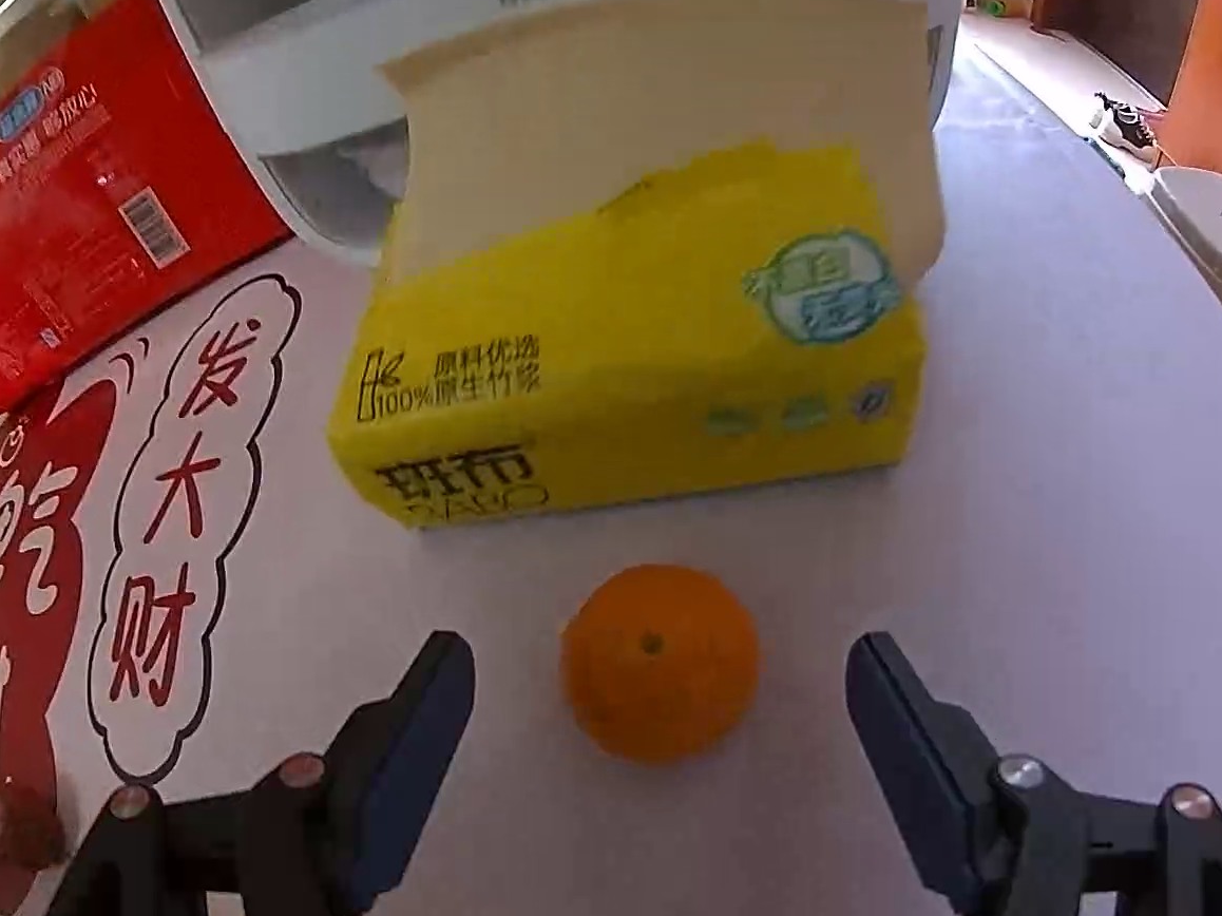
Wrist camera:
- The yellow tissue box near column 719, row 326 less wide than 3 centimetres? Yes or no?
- No
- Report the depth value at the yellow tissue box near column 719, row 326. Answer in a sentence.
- The scene depth at the yellow tissue box near column 719, row 326 is 12.2 centimetres.
